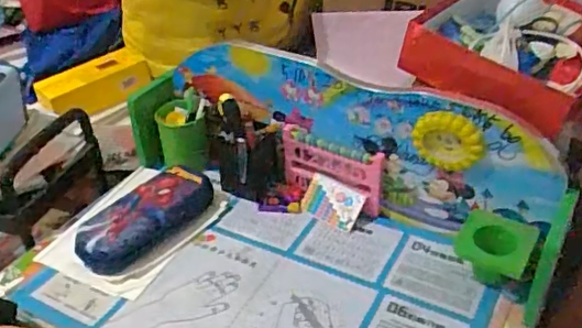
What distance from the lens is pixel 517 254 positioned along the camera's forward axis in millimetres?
835

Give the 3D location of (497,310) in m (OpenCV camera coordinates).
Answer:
(0.268, 0.190, 0.816)

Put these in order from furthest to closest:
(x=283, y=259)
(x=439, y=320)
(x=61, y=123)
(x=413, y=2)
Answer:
(x=413, y=2), (x=61, y=123), (x=283, y=259), (x=439, y=320)

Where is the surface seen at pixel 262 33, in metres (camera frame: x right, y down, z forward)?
(-0.056, -0.256, 1.235)

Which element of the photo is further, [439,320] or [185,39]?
[185,39]

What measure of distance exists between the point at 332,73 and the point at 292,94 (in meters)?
0.08

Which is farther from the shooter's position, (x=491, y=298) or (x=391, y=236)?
(x=391, y=236)

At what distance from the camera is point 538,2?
0.93m

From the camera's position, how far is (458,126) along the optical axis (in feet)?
2.68

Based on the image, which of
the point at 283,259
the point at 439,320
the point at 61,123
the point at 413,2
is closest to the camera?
the point at 439,320

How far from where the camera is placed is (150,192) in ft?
3.12

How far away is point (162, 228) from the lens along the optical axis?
91.6cm

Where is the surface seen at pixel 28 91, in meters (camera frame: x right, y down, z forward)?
(-0.534, -0.146, 1.273)

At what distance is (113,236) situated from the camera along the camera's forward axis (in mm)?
891

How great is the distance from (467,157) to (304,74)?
0.840 feet

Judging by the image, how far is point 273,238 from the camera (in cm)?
94.1

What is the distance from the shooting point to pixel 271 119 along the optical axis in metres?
0.98

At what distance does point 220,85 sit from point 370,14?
377 millimetres

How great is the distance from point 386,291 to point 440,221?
0.454 feet

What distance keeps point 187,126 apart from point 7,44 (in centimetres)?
67.1

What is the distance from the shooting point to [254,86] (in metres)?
0.97

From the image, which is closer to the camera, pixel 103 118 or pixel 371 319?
pixel 371 319

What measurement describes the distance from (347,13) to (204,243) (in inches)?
22.03
